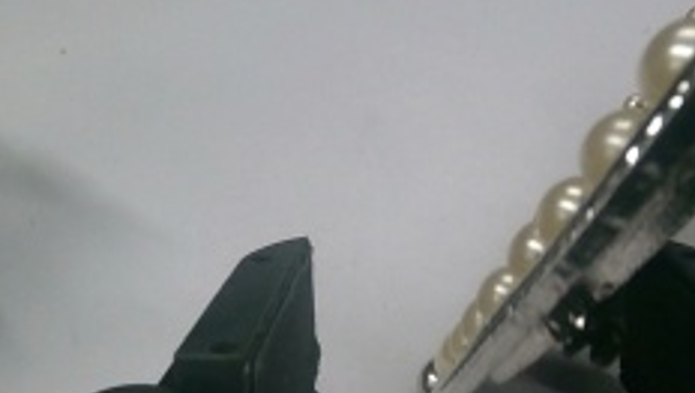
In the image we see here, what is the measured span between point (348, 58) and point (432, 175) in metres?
0.083

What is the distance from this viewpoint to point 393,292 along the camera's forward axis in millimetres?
177

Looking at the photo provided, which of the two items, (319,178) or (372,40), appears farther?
(372,40)

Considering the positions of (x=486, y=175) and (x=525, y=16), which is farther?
(x=525, y=16)

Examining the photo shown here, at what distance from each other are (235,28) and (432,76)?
0.347 feet

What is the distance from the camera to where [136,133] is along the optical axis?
0.849 ft

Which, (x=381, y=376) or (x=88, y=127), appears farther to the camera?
(x=88, y=127)

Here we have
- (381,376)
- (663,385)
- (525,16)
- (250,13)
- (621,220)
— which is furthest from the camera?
(250,13)

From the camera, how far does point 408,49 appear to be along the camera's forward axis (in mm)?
268

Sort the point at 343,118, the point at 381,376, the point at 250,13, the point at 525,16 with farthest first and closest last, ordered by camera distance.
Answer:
the point at 250,13 > the point at 525,16 > the point at 343,118 > the point at 381,376

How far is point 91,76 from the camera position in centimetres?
29.8

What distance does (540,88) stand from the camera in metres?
0.232

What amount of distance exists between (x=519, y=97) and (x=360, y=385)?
0.124 metres

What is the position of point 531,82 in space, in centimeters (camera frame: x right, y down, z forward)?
(6.8, -4.2, 23.6)

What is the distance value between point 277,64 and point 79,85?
0.284ft

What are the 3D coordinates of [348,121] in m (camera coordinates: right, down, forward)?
(0.001, -0.027, 0.240)

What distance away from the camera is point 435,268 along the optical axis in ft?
0.591

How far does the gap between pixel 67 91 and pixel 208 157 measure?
9.2 cm

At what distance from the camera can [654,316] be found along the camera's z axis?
0.279 ft

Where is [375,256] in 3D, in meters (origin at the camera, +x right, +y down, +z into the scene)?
(0.009, 0.017, 0.188)

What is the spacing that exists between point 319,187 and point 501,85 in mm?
80

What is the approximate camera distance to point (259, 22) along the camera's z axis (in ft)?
1.011

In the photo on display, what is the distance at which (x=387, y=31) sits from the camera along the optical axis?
28.2 centimetres
